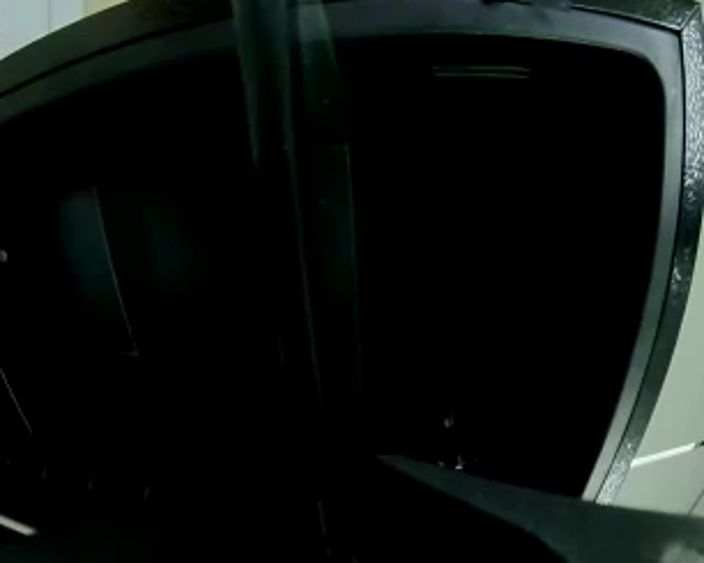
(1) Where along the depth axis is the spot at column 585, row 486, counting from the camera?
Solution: approx. 16.6 centimeters
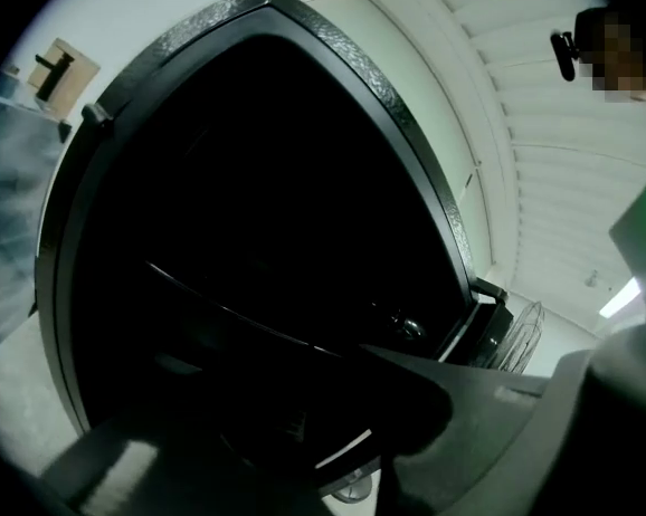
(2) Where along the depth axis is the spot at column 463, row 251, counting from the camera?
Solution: approx. 11.6 centimeters
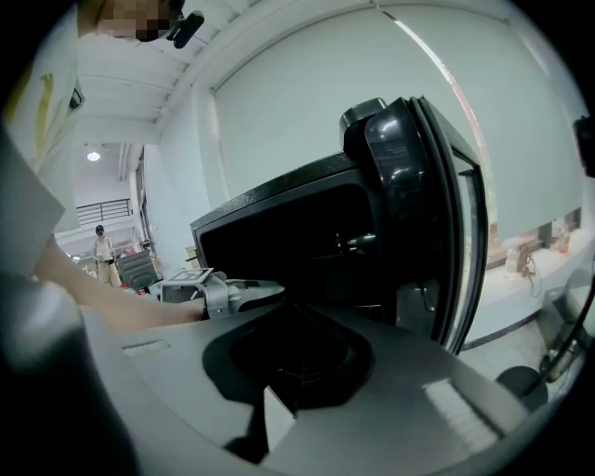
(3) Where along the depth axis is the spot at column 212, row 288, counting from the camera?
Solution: approx. 15.0 centimeters
